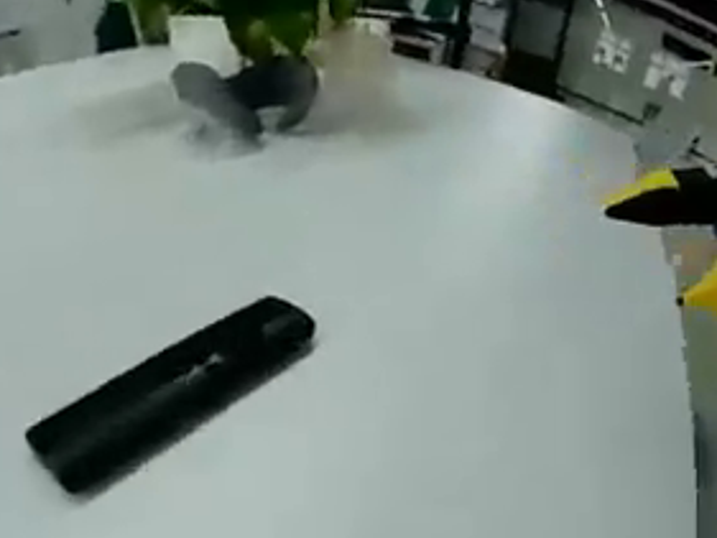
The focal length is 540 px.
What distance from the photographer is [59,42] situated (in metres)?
2.262

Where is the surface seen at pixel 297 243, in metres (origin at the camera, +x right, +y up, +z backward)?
(-0.042, 0.018, -0.379)

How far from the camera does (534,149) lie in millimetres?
797

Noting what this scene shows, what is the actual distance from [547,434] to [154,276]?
0.802ft

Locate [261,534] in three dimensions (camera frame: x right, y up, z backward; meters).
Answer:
(-0.034, -0.099, -0.181)

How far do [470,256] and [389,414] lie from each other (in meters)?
0.196

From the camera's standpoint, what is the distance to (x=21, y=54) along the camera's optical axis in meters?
2.322

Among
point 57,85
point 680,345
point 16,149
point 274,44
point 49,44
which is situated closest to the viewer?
point 680,345

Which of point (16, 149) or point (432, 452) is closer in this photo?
point (432, 452)

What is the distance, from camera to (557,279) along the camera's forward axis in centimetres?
41.9

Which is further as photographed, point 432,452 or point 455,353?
point 455,353

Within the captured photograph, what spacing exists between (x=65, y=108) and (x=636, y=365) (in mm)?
709

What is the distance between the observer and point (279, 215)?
0.413 meters

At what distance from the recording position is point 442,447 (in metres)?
0.239

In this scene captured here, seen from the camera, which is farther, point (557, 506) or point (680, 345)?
point (680, 345)

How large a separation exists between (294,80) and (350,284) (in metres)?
0.350

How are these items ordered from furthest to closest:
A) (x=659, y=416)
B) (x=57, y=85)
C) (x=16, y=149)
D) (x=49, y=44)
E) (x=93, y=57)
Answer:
1. (x=49, y=44)
2. (x=93, y=57)
3. (x=57, y=85)
4. (x=16, y=149)
5. (x=659, y=416)

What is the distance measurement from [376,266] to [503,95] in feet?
3.318

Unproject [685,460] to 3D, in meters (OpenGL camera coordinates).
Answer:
(0.202, -0.098, -0.266)

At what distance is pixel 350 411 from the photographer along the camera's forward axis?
9.71 inches

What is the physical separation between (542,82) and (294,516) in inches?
249.77

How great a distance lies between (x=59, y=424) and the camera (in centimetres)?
18.9

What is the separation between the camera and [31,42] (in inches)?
90.00
